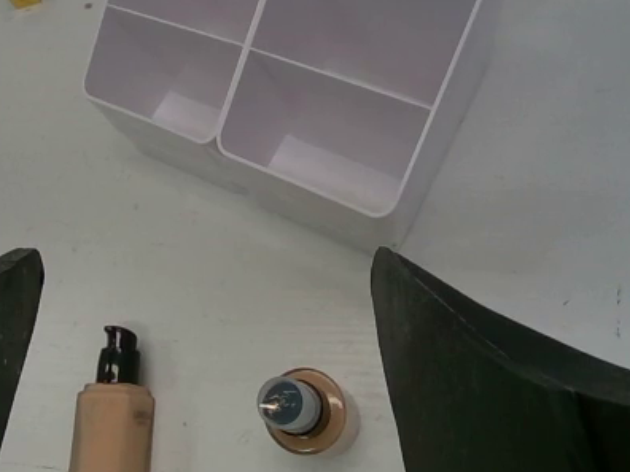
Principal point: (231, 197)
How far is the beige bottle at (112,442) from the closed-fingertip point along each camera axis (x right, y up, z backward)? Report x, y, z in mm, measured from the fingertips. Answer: (-53, -106, -160)
